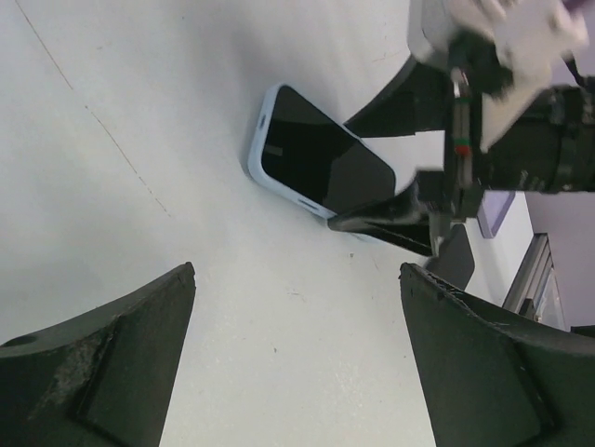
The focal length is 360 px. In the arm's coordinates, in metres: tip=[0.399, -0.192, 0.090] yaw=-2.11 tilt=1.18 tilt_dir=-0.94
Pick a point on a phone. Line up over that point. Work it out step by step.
Phone: at (307, 158)
Going straight down, the gripper lands at: (200, 272)
Error right in the image ≈ 0.075 m
Error up in the image ≈ 0.081 m
Image right, in the arm's axes = (cos(yaw), sin(yaw)) = (cos(-2.11), sin(-2.11)) = (-0.513, -0.858)
Image up, in the arm's axes = (-sin(yaw), cos(yaw)) = (0.858, -0.513)
Move = error right · image right + error up · image up = 0.075 · (-0.513, -0.858) + 0.081 · (0.858, -0.513) = (0.031, -0.106) m
Goal = tip + move = (0.399, -0.192) + (0.031, -0.106) = (0.430, -0.298) m
Distance to move = √(0.031² + (-0.106)²) = 0.110 m
Lined up to begin with (within 0.02 m)? 0.110 ≥ 0.02, so no
